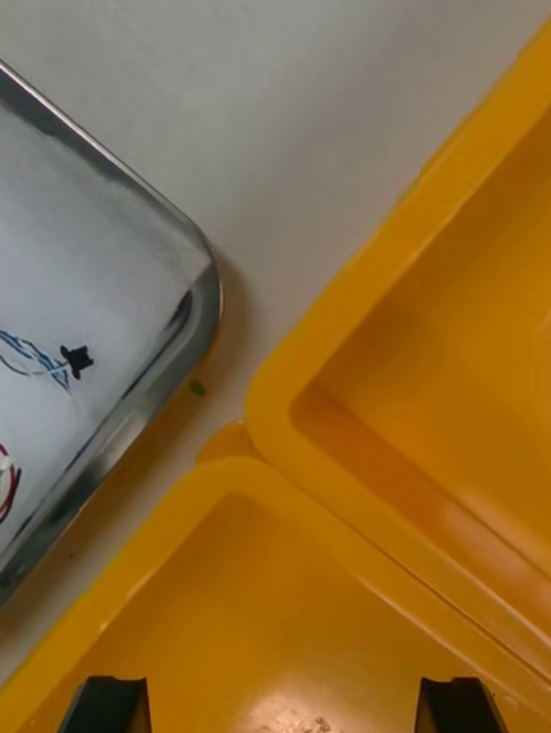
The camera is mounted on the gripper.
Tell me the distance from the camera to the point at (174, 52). 24.4 centimetres.
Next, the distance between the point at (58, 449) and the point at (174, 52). 17.4 centimetres.
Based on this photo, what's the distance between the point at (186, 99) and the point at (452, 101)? 10.6 centimetres.
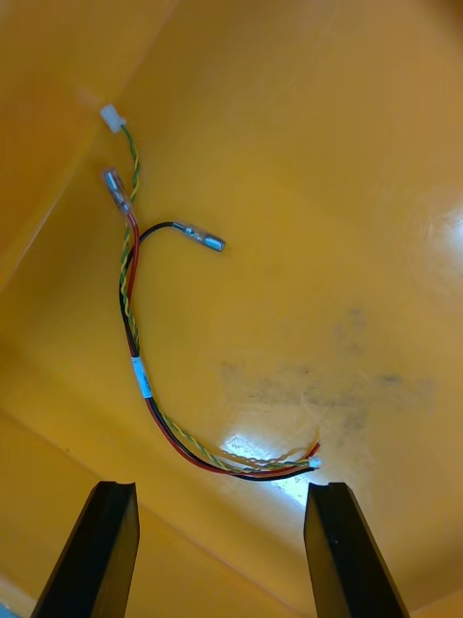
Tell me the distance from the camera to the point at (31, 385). 19.7 centimetres.
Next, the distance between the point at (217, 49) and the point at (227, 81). 1.0 centimetres.
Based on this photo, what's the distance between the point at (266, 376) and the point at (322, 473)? 6.5 centimetres.
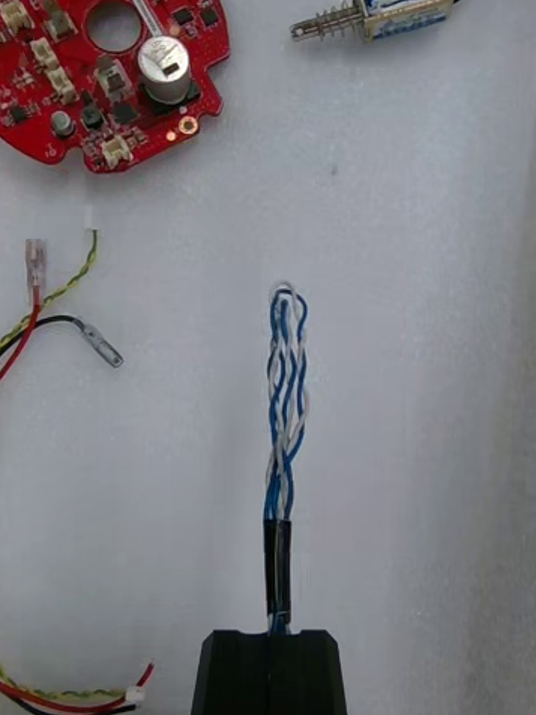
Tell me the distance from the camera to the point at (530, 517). 19.3 centimetres.
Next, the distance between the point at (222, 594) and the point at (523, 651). 10.2 centimetres.
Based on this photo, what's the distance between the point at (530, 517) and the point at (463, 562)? 2.9 centimetres.
